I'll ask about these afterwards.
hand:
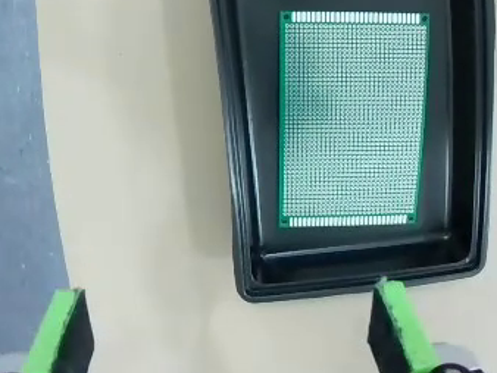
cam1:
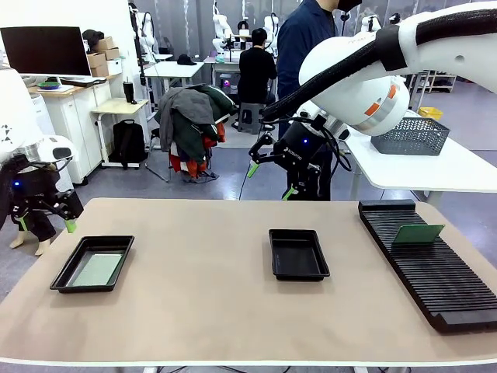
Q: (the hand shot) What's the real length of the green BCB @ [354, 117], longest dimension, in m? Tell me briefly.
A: Somewhere around 0.119m.
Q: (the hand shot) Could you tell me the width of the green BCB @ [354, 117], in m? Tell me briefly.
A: 0.080m
